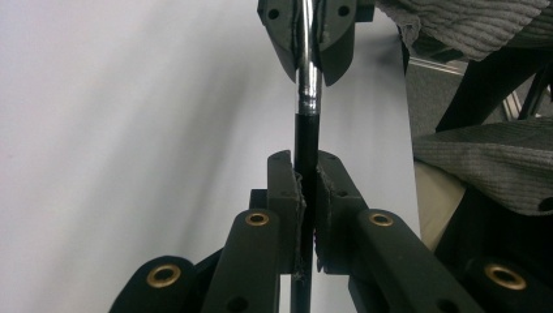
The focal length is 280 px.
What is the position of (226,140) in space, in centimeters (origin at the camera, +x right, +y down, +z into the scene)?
(-4.1, -1.4, 23.1)

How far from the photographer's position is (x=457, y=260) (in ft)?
0.96

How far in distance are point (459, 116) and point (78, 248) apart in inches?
19.76

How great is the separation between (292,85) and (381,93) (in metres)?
0.09

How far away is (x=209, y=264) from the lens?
0.226 ft

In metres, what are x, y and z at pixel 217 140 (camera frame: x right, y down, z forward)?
(-0.048, -0.013, 0.230)

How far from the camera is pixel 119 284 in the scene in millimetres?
171

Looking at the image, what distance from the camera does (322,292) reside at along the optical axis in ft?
0.60

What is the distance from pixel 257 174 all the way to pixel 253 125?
46 mm

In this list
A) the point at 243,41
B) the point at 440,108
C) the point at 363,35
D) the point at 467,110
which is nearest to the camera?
the point at 243,41

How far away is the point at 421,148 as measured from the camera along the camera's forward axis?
13.18 inches

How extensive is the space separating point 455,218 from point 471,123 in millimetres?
198

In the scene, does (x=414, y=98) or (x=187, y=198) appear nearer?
(x=187, y=198)

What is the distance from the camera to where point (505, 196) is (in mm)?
266

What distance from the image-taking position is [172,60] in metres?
0.27

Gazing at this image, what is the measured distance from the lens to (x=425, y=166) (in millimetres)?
335

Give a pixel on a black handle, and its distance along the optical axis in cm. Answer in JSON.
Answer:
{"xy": [307, 133], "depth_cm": 9.5}

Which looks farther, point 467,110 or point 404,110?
point 467,110

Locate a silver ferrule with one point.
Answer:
(309, 78)
